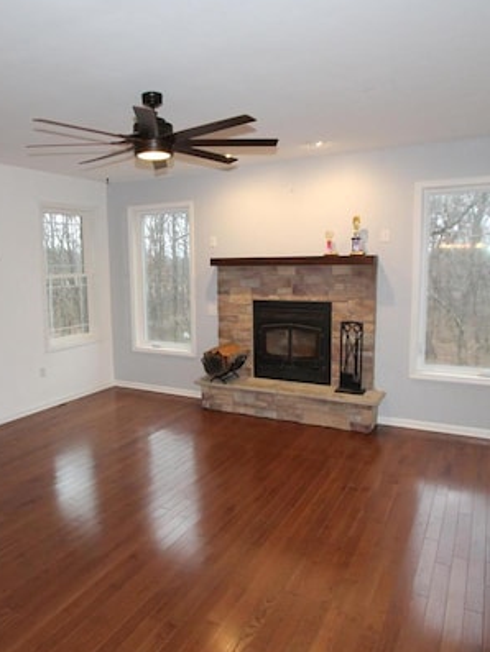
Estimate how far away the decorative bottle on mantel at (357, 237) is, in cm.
470.3
